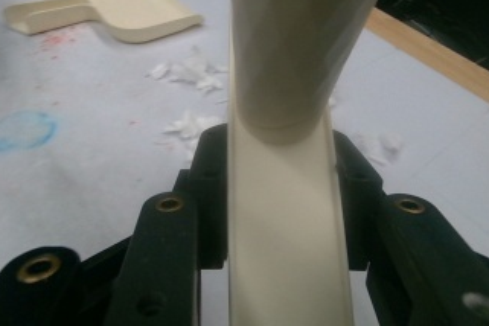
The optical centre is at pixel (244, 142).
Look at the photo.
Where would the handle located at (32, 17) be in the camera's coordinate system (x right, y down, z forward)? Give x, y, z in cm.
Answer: (-21.7, -12.9, 33.7)
